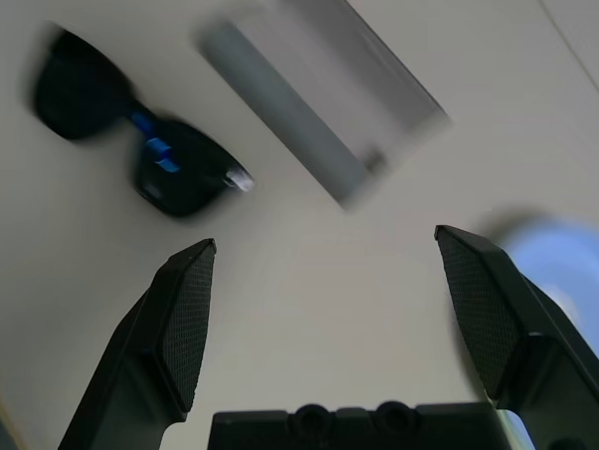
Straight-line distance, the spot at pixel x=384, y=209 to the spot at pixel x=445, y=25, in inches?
7.6 in
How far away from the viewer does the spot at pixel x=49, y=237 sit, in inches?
8.4 in
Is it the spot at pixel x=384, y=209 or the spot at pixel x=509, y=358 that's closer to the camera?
the spot at pixel x=509, y=358
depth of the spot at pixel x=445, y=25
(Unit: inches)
14.0 in
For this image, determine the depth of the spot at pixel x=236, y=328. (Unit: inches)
9.4 in
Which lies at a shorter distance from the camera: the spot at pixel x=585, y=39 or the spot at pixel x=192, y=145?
the spot at pixel x=192, y=145
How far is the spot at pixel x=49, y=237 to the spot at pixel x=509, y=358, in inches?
8.9 in
